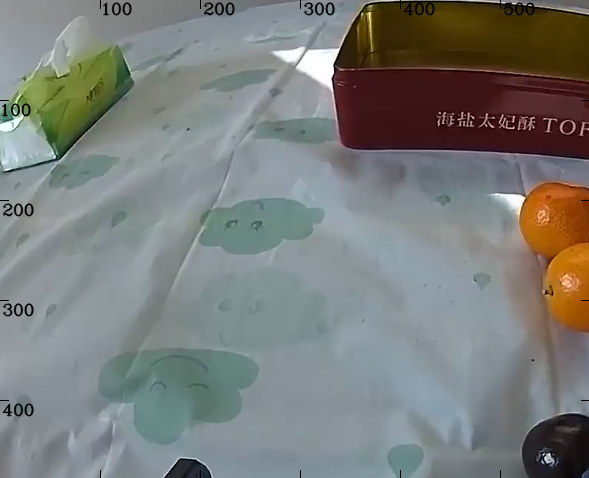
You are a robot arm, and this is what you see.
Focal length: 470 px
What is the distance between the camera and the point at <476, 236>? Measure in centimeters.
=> Somewhere near 20.3 centimeters.
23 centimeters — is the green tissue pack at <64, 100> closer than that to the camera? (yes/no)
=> no
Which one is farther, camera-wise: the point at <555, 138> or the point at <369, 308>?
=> My answer is the point at <555, 138>.
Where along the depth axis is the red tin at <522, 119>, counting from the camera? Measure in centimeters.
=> Somewhere near 23.4 centimeters.
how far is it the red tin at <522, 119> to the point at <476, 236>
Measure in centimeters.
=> That's roughly 8.6 centimeters.
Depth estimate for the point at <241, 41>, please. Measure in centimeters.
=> 50.6 centimeters.
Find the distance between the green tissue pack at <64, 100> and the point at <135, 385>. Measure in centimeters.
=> Roughly 31.0 centimeters in a straight line.
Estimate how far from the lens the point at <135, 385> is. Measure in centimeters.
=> Looks like 18.0 centimeters.
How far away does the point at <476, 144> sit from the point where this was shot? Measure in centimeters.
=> Depth: 25.2 centimeters.
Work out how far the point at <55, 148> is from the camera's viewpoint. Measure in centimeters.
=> Looks like 37.5 centimeters.
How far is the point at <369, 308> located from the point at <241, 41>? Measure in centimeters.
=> Straight line: 42.4 centimeters.
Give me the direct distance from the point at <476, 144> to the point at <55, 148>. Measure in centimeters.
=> They're about 34.3 centimeters apart.
